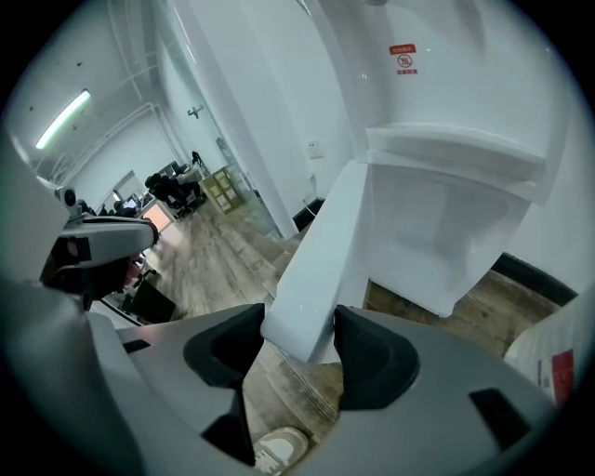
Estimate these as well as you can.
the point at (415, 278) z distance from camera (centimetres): 29.2
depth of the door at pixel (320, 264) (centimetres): 10.1
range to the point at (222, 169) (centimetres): 138.1
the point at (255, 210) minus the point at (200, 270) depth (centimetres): 36.1
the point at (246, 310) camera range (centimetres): 7.7
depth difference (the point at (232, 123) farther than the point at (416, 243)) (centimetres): 18.2
